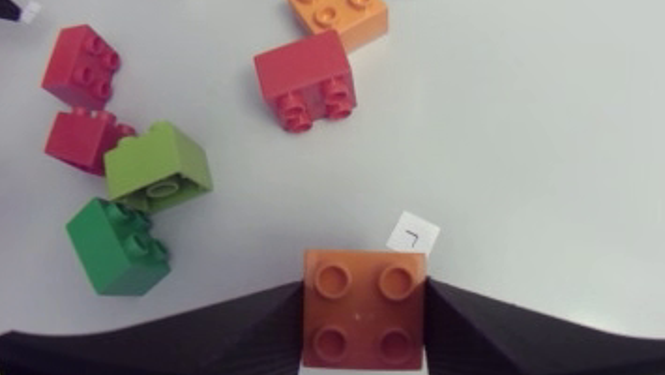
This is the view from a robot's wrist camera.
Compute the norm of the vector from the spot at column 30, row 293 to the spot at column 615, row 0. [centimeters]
33.2 cm
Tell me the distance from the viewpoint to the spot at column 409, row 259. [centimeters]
10.1 cm
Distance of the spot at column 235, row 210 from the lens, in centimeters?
16.6 cm
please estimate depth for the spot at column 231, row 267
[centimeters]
16.1 cm
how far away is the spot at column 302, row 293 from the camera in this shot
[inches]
4.0 in
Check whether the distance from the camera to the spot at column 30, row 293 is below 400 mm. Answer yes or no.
Yes
